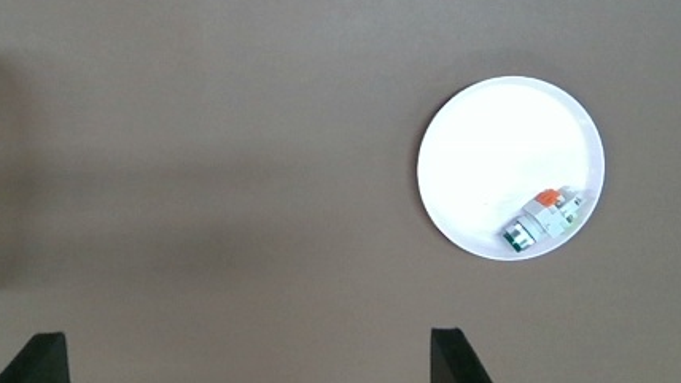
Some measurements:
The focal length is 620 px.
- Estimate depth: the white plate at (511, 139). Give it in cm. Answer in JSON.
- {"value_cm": 61.8}
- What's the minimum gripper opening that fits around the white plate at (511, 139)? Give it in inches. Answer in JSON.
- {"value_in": 7.3}
